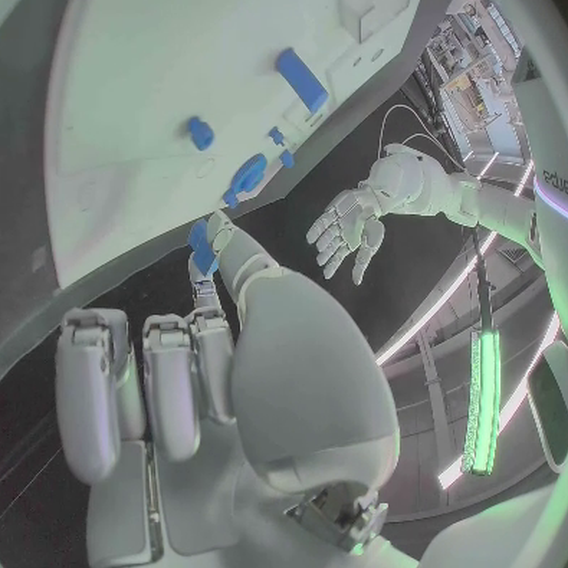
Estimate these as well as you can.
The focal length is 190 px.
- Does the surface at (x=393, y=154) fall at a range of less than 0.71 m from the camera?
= yes
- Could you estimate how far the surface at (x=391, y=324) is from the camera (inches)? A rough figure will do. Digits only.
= 49
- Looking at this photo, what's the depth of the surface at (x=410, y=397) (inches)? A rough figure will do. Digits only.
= 87
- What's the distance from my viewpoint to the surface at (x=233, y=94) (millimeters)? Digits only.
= 102
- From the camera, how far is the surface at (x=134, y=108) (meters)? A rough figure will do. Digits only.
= 0.06
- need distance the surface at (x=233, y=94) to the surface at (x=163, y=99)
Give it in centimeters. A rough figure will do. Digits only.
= 5
